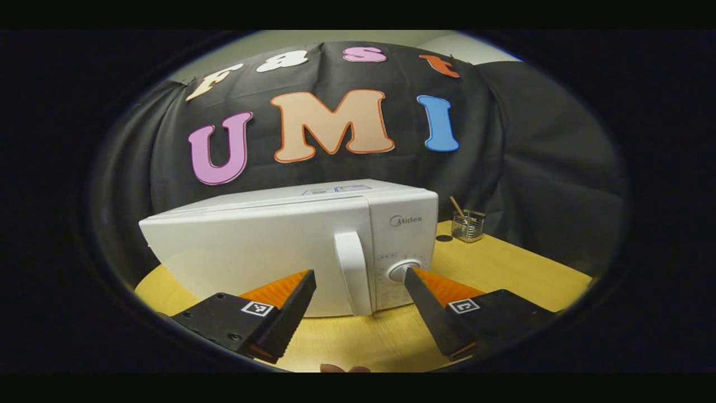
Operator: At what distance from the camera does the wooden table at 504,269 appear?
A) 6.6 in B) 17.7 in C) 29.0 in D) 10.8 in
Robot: D)
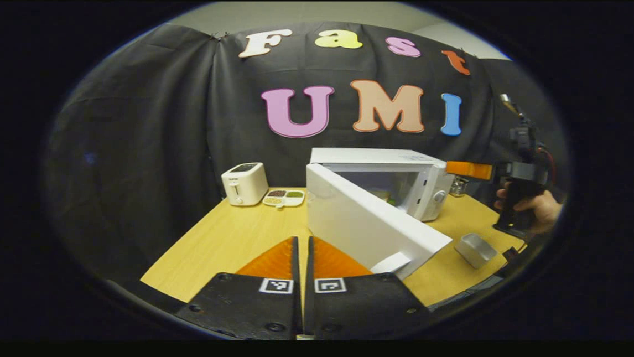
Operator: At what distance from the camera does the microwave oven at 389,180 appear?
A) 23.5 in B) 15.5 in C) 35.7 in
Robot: A)
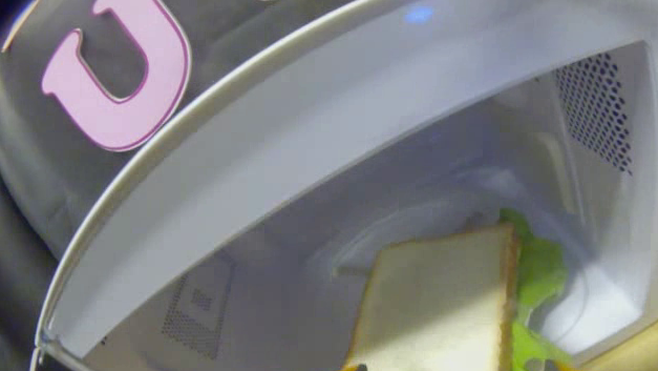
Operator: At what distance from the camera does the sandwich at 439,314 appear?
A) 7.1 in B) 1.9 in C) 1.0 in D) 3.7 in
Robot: A)
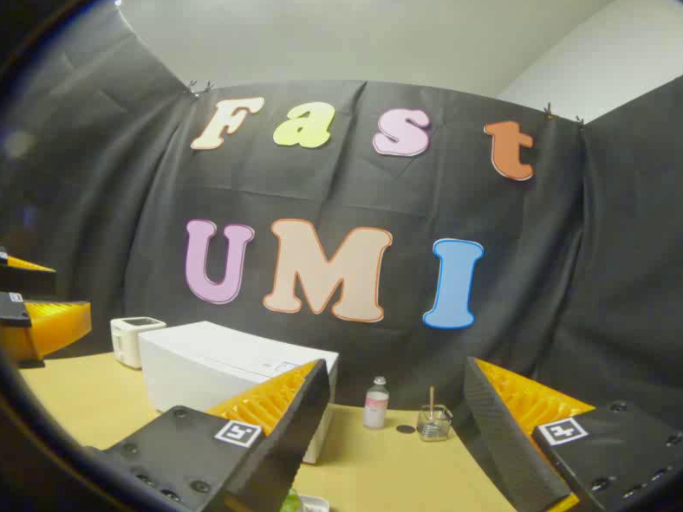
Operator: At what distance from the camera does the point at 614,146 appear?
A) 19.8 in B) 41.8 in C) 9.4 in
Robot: A)
